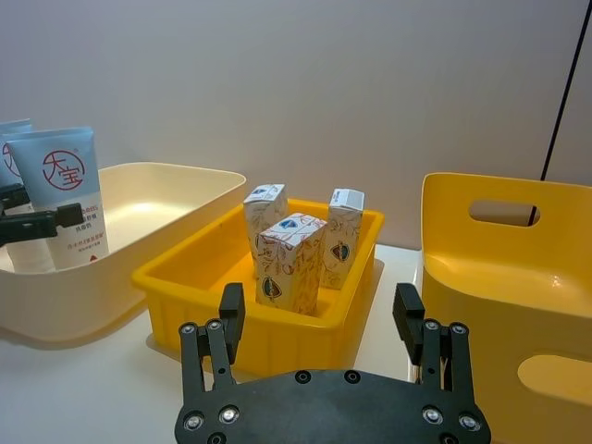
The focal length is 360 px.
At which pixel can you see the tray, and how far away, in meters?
(278, 345), 0.267 meters

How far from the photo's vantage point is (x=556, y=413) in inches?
8.27

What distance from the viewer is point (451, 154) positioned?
0.458 meters

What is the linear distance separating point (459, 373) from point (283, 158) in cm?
44.5

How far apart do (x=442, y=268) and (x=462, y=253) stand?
3.5cm

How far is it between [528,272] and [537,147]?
0.154 meters

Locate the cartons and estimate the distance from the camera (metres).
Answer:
[293,260], 0.294 metres

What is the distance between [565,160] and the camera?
418 mm

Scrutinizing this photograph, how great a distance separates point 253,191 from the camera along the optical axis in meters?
0.406

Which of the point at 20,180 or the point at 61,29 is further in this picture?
the point at 61,29

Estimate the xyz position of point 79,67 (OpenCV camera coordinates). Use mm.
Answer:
(-374, -264, 616)

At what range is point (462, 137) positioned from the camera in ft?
1.466

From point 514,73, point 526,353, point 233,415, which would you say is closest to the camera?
point 233,415

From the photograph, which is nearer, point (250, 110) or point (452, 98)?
point (452, 98)

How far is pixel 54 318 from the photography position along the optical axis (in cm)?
30.5

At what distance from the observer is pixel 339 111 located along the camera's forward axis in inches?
19.19

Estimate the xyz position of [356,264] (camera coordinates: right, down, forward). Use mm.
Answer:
(53, 38, 325)

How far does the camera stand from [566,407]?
0.676ft

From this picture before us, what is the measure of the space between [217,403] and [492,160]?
0.446 m
